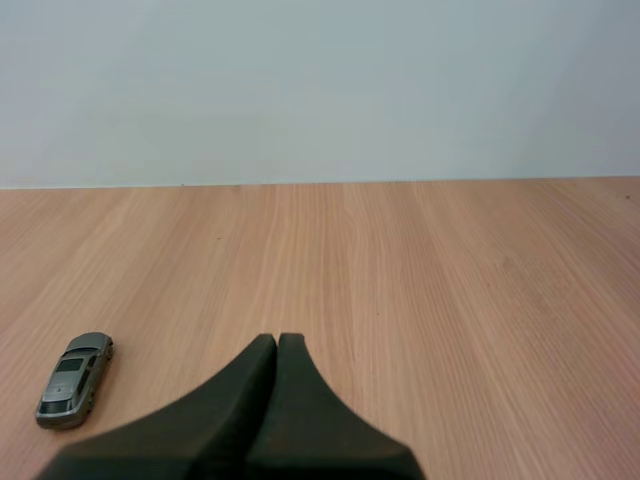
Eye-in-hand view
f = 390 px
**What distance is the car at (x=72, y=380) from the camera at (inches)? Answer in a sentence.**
The distance from the camera to the car at (x=72, y=380) is 9 in.

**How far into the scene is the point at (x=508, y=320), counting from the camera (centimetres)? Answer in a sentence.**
In this image, the depth of the point at (x=508, y=320) is roughly 29 cm.

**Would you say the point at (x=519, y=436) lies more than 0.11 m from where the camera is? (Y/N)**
Y

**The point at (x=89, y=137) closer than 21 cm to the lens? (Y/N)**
N

